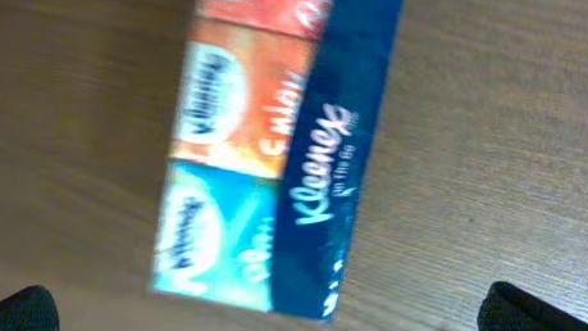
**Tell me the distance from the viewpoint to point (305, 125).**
6.0 in

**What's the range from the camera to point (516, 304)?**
3.3 in

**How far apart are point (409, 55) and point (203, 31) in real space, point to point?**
4.2 in

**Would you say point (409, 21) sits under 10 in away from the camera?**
yes

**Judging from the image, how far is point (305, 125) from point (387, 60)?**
1.5 in

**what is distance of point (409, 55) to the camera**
8.2 in

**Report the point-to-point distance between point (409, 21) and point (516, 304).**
6.2 in

